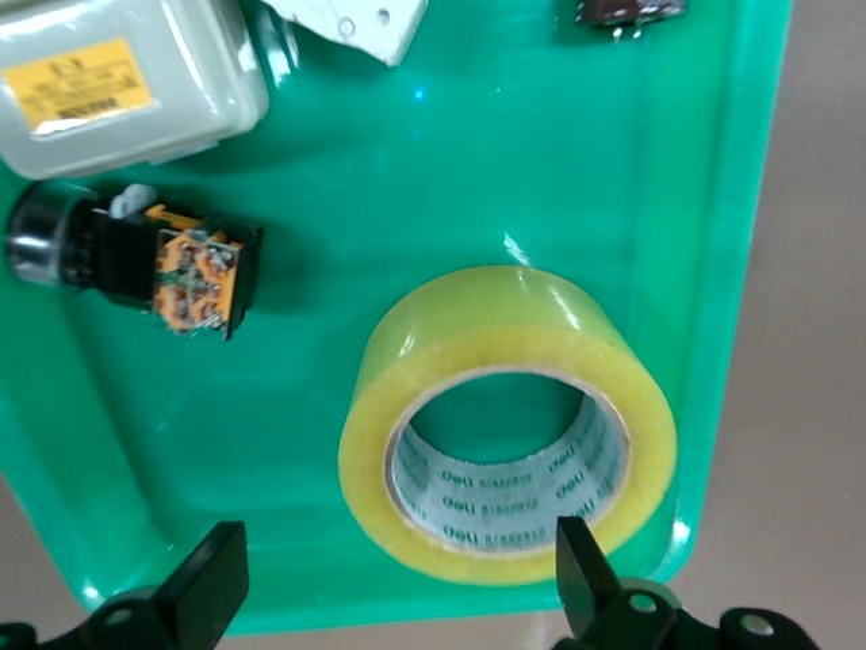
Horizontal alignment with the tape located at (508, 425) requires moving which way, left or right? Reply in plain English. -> Relative to the end effector, the tape located at (508, 425) falls on the right.
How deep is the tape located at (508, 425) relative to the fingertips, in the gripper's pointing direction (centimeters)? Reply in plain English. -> The along-axis distance from the fingertips to the tape located at (508, 425) works out to 6.2 cm.
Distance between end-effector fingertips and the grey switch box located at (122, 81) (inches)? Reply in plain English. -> From the fingertips, the distance to the grey switch box located at (122, 81) comes to 5.6 in.
